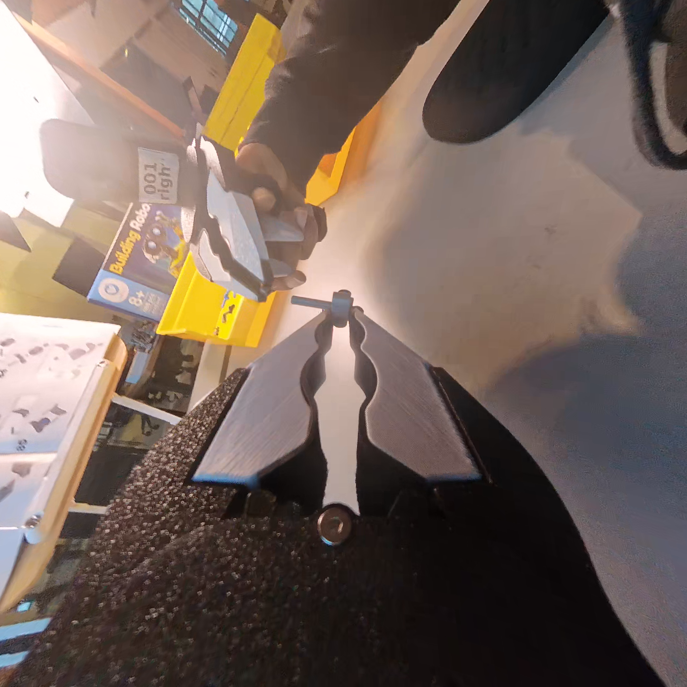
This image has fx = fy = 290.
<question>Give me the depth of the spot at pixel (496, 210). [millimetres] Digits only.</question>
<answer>204</answer>
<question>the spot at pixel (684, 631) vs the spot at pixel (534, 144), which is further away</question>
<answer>spot at pixel (534, 144)</answer>
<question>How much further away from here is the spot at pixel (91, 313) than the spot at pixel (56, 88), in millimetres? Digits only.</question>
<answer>2724</answer>
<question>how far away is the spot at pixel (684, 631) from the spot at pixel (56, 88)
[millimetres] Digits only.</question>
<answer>862</answer>
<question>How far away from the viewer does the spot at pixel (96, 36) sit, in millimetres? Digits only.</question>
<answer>3669</answer>
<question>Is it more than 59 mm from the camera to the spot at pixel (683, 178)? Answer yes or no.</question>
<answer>Yes.</answer>
